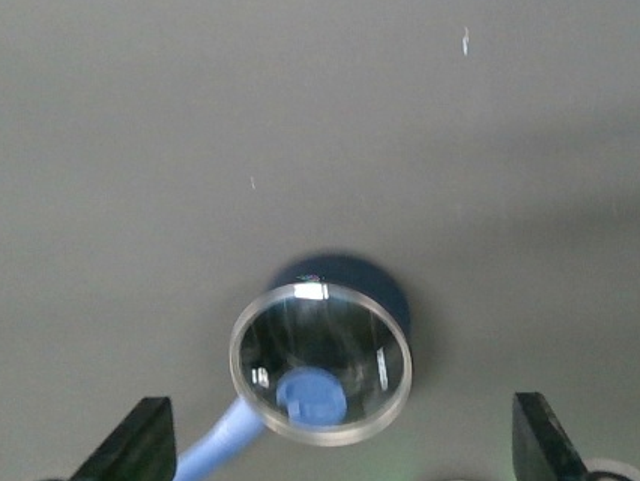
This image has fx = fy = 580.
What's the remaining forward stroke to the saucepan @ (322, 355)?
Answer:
36.4 cm
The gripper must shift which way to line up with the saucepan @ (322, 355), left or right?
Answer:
left
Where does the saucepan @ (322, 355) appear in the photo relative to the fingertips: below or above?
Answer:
above
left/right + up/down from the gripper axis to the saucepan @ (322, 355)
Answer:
4.5 cm to the left, then 10.2 cm down
